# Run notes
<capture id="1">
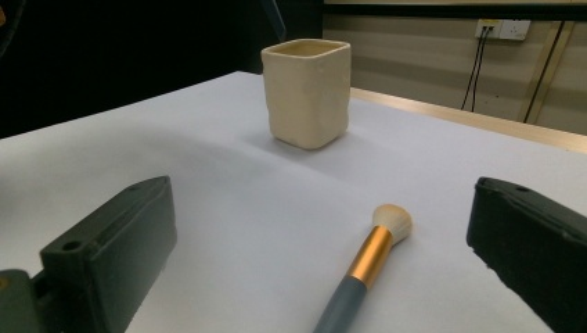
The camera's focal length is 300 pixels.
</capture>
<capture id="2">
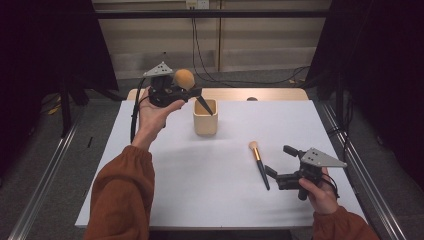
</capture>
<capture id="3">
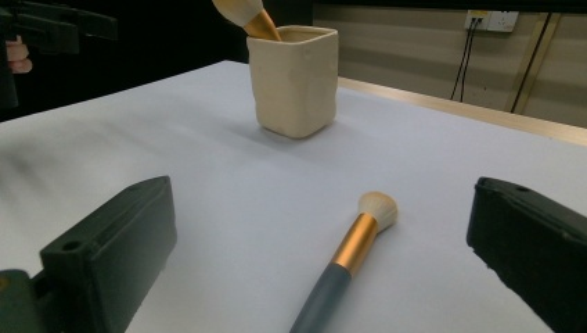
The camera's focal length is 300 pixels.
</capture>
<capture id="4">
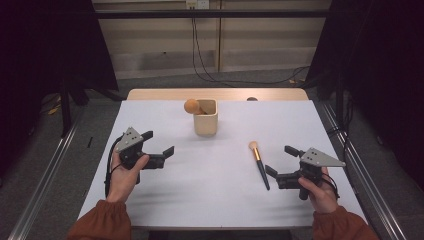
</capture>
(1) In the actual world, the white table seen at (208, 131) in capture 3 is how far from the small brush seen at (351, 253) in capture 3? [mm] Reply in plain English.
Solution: Close to 259 mm.
